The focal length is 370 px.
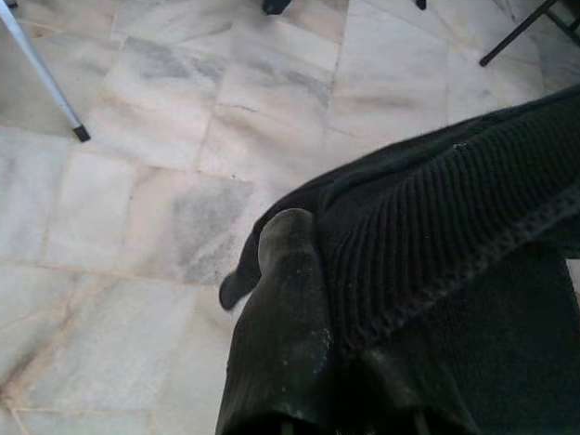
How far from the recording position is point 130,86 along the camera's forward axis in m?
0.85

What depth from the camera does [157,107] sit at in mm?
840

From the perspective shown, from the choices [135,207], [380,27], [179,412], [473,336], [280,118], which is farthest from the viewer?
[380,27]

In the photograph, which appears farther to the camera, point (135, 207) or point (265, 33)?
point (265, 33)

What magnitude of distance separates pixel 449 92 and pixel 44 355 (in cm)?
107.6

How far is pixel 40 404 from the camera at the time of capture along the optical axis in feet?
1.93

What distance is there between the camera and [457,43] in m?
1.08

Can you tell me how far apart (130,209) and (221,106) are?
31.6 centimetres

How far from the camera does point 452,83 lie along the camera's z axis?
3.340 feet

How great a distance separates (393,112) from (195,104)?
0.49m

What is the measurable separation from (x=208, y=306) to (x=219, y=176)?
27.3 cm

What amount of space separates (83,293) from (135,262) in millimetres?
101

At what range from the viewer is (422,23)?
1098mm

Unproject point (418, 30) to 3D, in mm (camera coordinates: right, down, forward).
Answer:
(374, -541, 1083)

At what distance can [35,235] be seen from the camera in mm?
689

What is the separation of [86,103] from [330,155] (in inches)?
21.63

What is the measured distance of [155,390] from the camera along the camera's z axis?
62.0 cm

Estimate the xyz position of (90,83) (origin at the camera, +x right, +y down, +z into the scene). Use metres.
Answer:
(-0.445, -0.299, 0.836)

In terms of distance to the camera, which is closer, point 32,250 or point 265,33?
point 32,250

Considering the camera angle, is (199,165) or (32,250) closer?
(32,250)

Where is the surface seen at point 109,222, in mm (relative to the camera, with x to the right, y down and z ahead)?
(-346, 10, 721)

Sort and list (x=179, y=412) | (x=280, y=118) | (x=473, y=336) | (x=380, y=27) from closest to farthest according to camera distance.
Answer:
(x=473, y=336), (x=179, y=412), (x=280, y=118), (x=380, y=27)

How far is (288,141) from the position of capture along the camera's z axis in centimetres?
86.5
